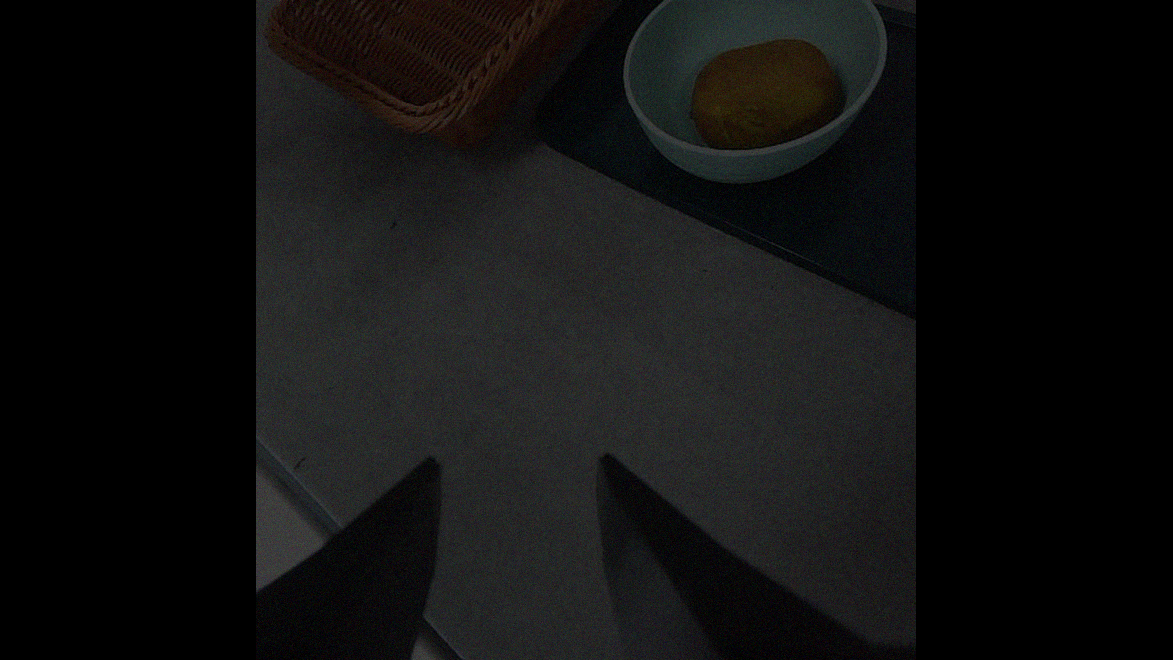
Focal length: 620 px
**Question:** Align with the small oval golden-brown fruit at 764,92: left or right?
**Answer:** Right.

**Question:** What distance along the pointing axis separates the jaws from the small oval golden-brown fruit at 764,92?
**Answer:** 21.7 cm.

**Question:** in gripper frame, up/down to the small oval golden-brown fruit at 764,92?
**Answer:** Up: 6.9 cm.

